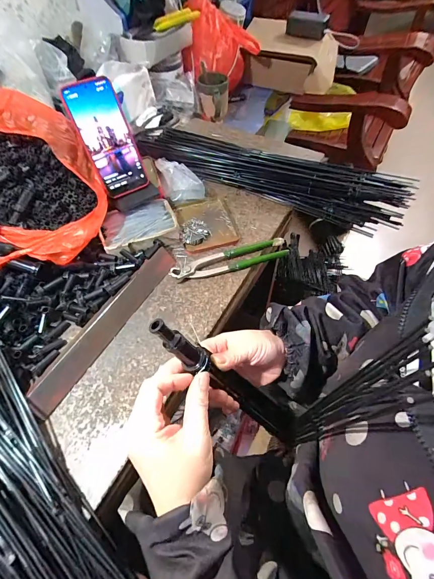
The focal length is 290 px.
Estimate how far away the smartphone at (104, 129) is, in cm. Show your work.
Opposite edges: (80, 80), (132, 192)
Physical size across the view ~ 19.7 cm
Size in the image = sqrt((132 - 80)**2 + (192 - 80)**2) = 123 px
Depth = focal length * physical size / size in the image = 290 * 19.7 / 123 = 46.4 cm
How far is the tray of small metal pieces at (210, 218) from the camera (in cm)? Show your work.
Opposite edges: (185, 246), (238, 231)
Physical size across the view ~ 10.1 cm
Size in the image = sqrt((238 - 185)**2 + (246 - 231)**2) = 55 px
Depth = focal length * physical size / size in the image = 290 * 10.1 / 55 = 53.3 cm
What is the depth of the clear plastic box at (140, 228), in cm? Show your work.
Opposite edges: (102, 240), (178, 222)
Physical size across the view ~ 13.4 cm
Size in the image = sqrt((178 - 102)**2 + (240 - 222)**2) = 78 px
Depth = focal length * physical size / size in the image = 290 * 13.4 / 78 = 49.8 cm
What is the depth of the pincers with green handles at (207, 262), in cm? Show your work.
Opposite edges: (169, 273), (284, 243)
Physical size across the view ~ 19.8 cm
Size in the image = sqrt((284 - 169)**2 + (273 - 243)**2) = 119 px
Depth = focal length * physical size / size in the image = 290 * 19.8 / 119 = 48.3 cm
